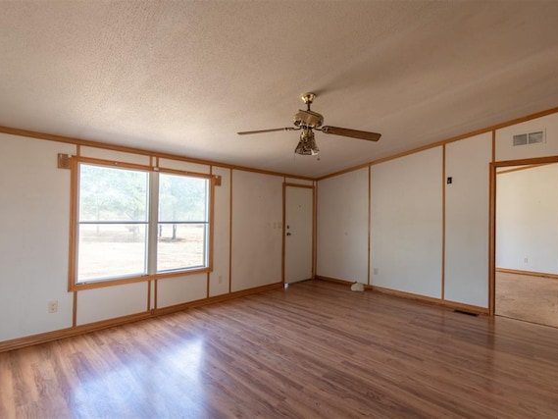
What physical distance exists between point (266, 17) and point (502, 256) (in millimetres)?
8421

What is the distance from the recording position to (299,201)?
6317mm

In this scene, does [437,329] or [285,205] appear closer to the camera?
[437,329]

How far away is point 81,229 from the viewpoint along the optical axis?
3484 millimetres

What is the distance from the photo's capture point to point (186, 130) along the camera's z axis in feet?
11.1

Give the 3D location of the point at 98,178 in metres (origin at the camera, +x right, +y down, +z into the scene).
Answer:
(-2.29, -0.40, 3.63)

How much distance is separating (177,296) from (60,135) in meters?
2.57

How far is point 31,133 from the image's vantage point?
10.3 feet

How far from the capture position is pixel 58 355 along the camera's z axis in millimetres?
2875

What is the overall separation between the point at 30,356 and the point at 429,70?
4.66 m

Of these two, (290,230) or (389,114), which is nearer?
(389,114)

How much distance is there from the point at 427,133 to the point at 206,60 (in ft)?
11.6

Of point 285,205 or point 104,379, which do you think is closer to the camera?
point 104,379

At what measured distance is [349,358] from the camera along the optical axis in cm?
282

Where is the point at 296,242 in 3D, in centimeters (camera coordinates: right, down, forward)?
(39, 73, 625)

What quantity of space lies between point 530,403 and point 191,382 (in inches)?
104

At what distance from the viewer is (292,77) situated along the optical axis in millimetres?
2378

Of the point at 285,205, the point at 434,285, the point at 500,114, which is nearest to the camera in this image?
the point at 500,114

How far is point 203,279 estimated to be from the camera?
4.62m

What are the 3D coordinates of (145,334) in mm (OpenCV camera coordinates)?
(-1598, 1494, 3432)

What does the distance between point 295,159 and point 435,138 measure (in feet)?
7.50

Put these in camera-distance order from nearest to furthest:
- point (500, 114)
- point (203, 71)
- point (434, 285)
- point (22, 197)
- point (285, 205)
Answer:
point (203, 71)
point (22, 197)
point (500, 114)
point (434, 285)
point (285, 205)

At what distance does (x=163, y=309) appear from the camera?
4.14 metres
